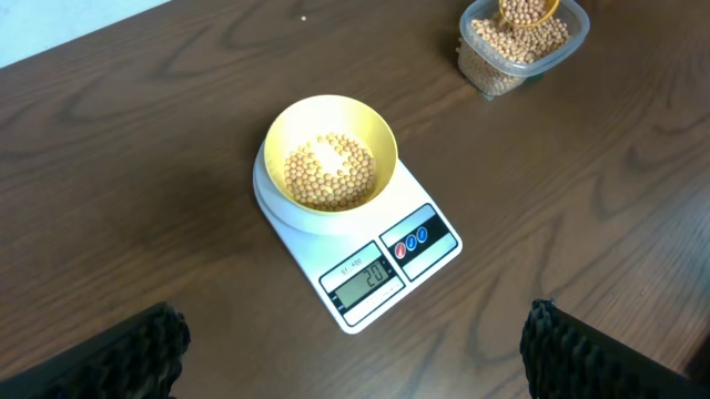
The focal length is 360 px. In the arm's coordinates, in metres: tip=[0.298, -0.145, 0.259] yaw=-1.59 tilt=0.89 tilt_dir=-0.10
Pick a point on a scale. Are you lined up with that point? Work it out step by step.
Scale: at (371, 253)
Going straight down, the gripper lands at: (326, 352)
Gap right in the image ≈ 0.039 m
Gap up in the image ≈ 0.091 m
Image right, in the arm's axes = (cos(yaw), sin(yaw)) = (cos(-1.59), sin(-1.59)) = (-0.019, -1.000)
Image up, in the arm's axes = (-sin(yaw), cos(yaw)) = (1.000, -0.019)
Move = gap right × image right + gap up × image up = 0.039 × (-0.019, -1.000) + 0.091 × (1.000, -0.019) = (0.090, -0.041) m
Target = tip + move = (0.298, -0.145) + (0.090, -0.041) = (0.388, -0.186) m
Distance to move = √(0.090² + (-0.041)²) = 0.099 m
Lined up (within 0.02 m)? 0.099 ≥ 0.02, so no
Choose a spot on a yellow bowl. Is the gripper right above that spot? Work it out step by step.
Yellow bowl: at (324, 114)
Going straight down, the gripper lands at: (326, 352)
Gap right in the image ≈ -0.014 m
Gap up in the image ≈ 0.216 m
Image right, in the arm's axes = (cos(yaw), sin(yaw)) = (cos(-1.59), sin(-1.59)) = (-0.019, -1.000)
Image up, in the arm's axes = (-sin(yaw), cos(yaw)) = (1.000, -0.019)
Move = gap right × image right + gap up × image up = -0.014 × (-0.019, -1.000) + 0.216 × (1.000, -0.019) = (0.216, 0.010) m
Target = tip + move = (0.298, -0.145) + (0.216, 0.010) = (0.514, -0.135) m
Distance to move = √(0.216² + 0.010²) = 0.216 m
Lined up (within 0.02 m)? 0.216 ≥ 0.02, so no
